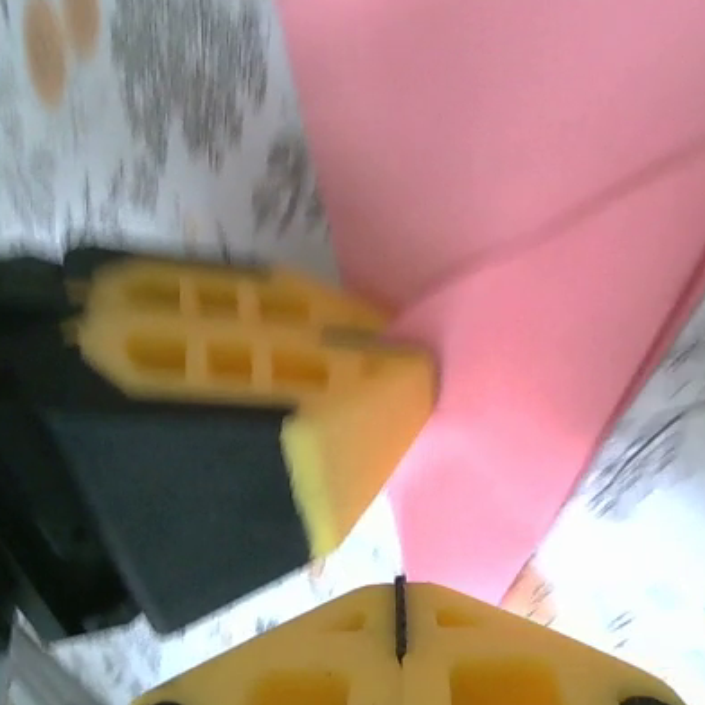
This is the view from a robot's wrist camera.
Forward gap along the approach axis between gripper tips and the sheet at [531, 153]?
1.9 inches.

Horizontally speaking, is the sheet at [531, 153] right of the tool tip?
Yes.

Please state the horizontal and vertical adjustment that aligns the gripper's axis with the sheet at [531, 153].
Right by 0.9 inches and up by 2.0 inches.

